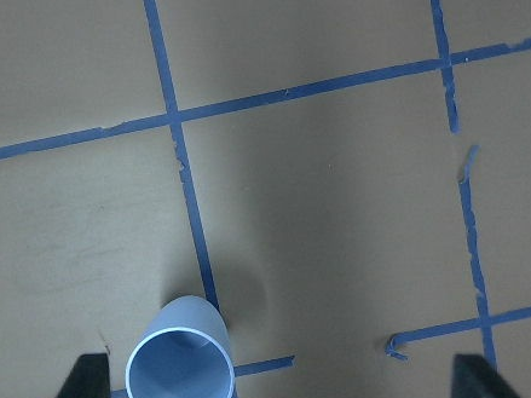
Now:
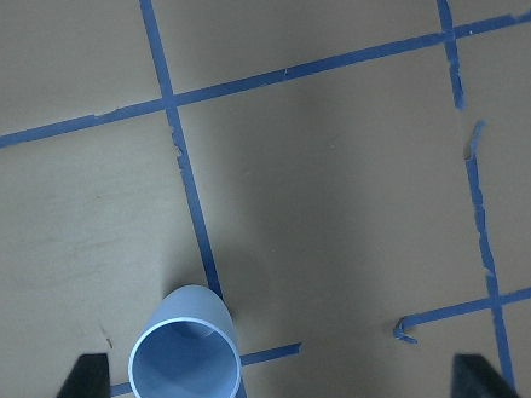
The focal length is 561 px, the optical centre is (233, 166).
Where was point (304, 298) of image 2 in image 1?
[298, 311]
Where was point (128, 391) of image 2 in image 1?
[125, 397]
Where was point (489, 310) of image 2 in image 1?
[479, 329]
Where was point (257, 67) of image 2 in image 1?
[259, 86]
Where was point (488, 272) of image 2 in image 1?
[478, 293]
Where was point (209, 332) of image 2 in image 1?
[205, 342]
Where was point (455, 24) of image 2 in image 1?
[451, 51]
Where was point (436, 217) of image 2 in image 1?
[429, 237]
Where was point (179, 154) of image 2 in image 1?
[181, 168]
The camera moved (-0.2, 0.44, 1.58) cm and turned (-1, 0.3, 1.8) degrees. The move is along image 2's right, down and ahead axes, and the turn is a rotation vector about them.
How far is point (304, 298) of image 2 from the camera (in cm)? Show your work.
Match in image 1: (298, 311)
Lens distortion: small
Corrected for the turn = (298, 311) rotated by (1, -0.3, -1.8) degrees = (299, 298)
Shift in x = 299 − 304 = -5 px, too small to triangulate
Depth ≈ 49.7 cm
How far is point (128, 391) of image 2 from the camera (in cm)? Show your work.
Match in image 1: (125, 397)
Lens distortion: small
Corrected for the turn = (125, 397) rotated by (1, -0.3, -1.8) degrees = (130, 389)
Shift in x = 130 − 128 = 2 px, too small to triangulate
Depth ≈ 50.7 cm
